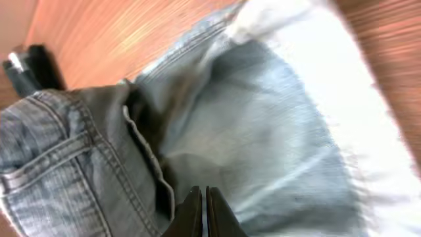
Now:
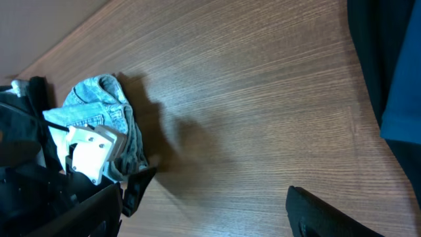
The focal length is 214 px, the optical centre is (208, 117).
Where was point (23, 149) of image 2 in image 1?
moved
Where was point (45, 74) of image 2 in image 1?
[42, 39]
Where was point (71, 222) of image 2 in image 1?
on the gripper
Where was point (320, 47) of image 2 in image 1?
out of view
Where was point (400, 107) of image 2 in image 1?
out of view
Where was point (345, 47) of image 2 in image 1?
out of view
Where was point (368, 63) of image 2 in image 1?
out of view
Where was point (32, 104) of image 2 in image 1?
[35, 79]
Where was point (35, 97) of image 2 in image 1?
[37, 70]
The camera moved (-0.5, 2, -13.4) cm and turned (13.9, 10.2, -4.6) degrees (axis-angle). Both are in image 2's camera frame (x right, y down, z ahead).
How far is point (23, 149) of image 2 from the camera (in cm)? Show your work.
Match in image 1: it moved, so can't triangulate
Depth ~ 22.4 cm
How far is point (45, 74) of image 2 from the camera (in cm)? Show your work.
Match in image 1: (42, 39)
Lens distortion: small
Corrected for the turn = (42, 39) rotated by (-13.9, -10.2, 4.6) degrees = (-8, 71)
Parallax in x = -8 - 45 = -53 px
Pixels from centre = -8 - 208 = -216 px
Depth = (focal length * move right - pixels from centre * move ahead) / parallax = (214 * (-0.5) - (-216) * (-13.4)) / (-53) = (-107 - 2894.4) / (-53) = -3001.4 / (-53) = 56.6 cm
